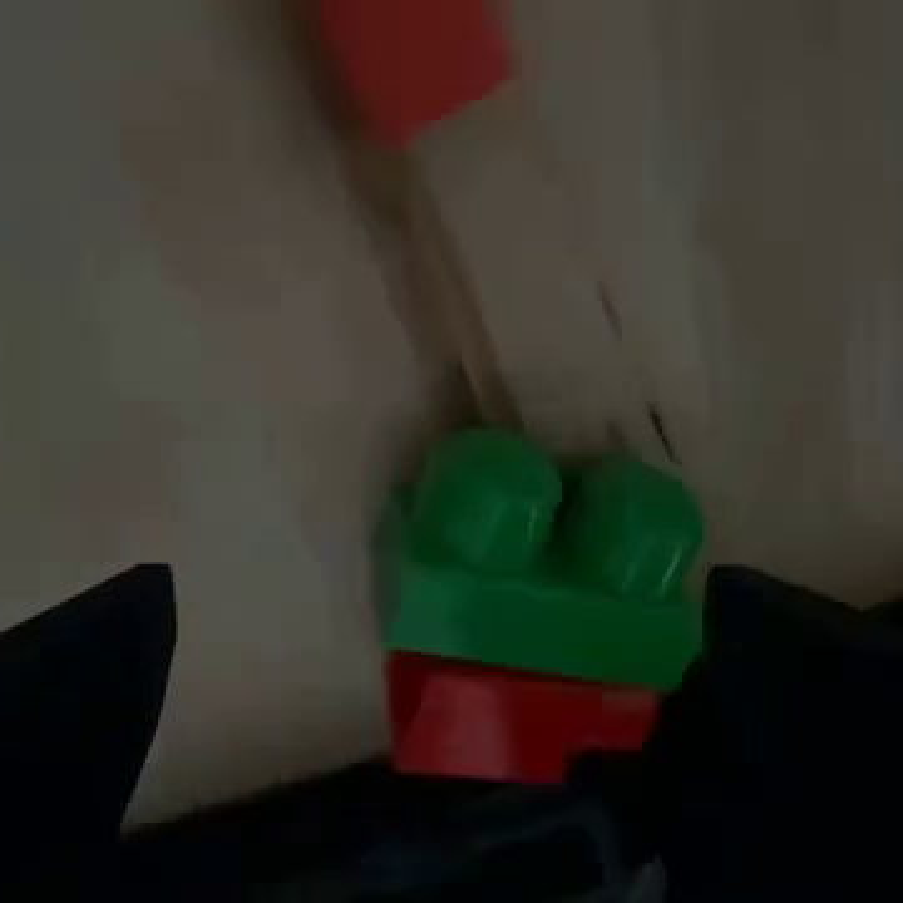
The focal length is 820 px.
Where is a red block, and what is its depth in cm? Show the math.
Pixel: (420, 51)
Edge pixels: (339, 72), (510, 72)
Size in the image = 510 - 339 = 171 px
Physical size ≈ 2.6 cm
Distance = focal length · physical size / size in the image = 820 · 2.6 / 171 = 12.5 cm
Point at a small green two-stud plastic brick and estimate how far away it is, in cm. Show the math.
Pixel: (538, 555)
Edge pixels: (528, 668), (560, 470)
Size in the image = √((560 - 528)² + (668 - 470)²) = 201 px
Physical size ≈ 3.9 cm
Distance = focal length · physical size / size in the image = 820 · 3.9 / 201 = 15.9 cm
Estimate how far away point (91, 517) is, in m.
0.177
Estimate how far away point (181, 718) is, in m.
0.210
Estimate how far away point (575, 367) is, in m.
0.165
